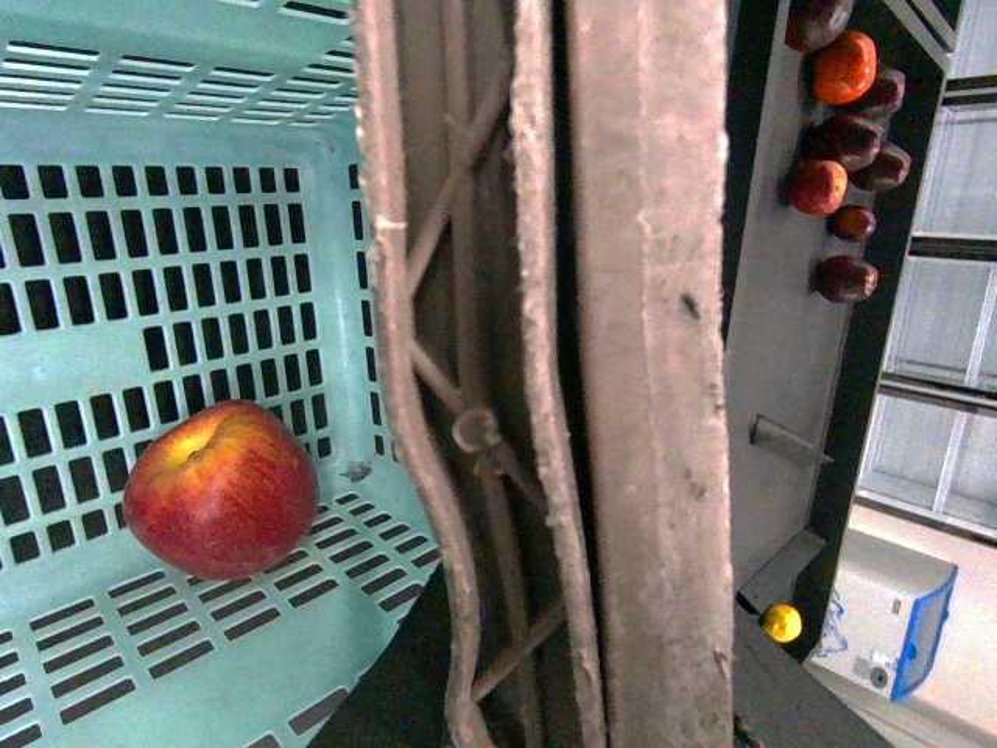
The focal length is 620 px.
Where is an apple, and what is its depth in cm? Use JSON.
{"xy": [223, 488], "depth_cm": 26.7}
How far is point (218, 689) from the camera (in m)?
0.24
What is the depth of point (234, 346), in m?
0.32
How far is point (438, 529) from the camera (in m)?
0.07
